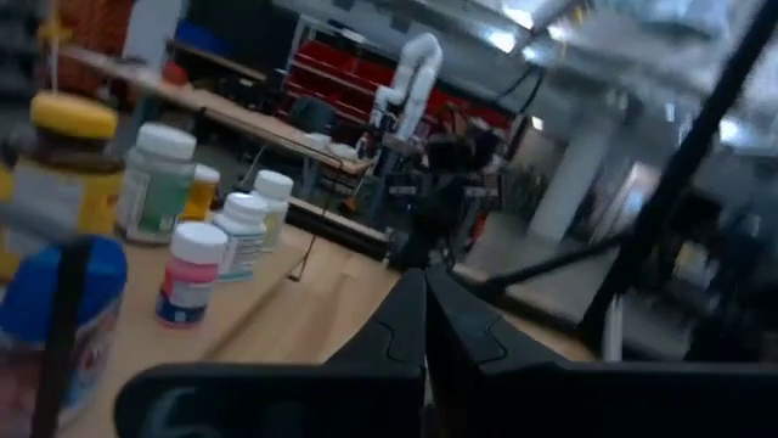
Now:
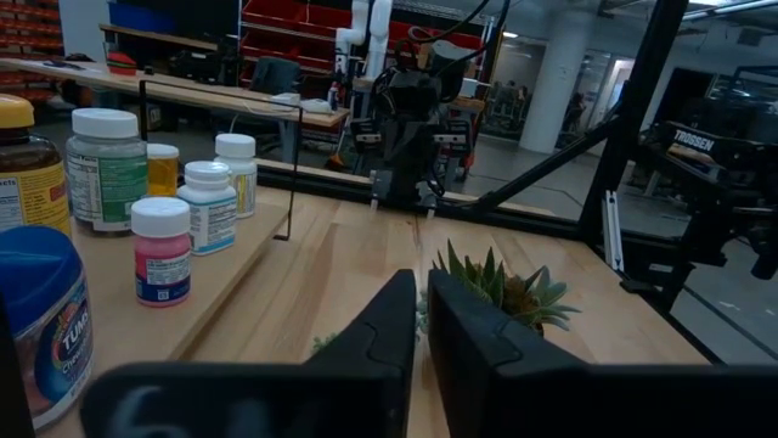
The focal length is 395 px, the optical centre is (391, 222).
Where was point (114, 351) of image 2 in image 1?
[125, 364]
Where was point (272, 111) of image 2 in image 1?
[307, 150]
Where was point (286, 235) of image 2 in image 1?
[298, 276]
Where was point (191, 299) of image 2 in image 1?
[203, 326]
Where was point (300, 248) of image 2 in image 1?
[309, 293]
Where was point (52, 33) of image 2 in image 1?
[118, 34]
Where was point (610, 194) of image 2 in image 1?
[617, 299]
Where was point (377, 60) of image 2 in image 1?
[411, 122]
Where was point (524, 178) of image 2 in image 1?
[534, 268]
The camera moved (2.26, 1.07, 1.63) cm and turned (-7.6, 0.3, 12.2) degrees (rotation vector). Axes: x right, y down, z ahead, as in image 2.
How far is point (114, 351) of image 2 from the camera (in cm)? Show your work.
Same point in image 1: (125, 364)
Lens distortion: small
With the camera's turn undone = (125, 364) rotated by (7.6, -0.3, -12.2) degrees = (163, 358)
Disparity in x = 163 − 114 = 49 px
Pixels from centre = 163 − 391 = -228 px
Depth = (focal length × move right − pixels from centre × move ahead) ÷ disparity = (395 × 2.26 − (-228) × 1.63) ÷ 49 = (892.7 − (-371.64)) ÷ 49 = 1264.34 ÷ 49 = 25.8 cm
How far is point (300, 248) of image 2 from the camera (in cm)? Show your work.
Same point in image 1: (309, 293)
Lens distortion: small
With the camera's turn undone = (309, 293) rotated by (7.6, -0.3, -12.2) degrees = (319, 256)
Disparity in x = 319 − 300 = 19 px
Pixels from centre = 319 − 391 = -72 px
Depth = (focal length × move right − pixels from centre × move ahead) ÷ disparity = (395 × 2.26 − (-72) × 1.63) ÷ 19 = (892.7 − (-117.36)) ÷ 19 = 1010.06 ÷ 19 = 53.2 cm
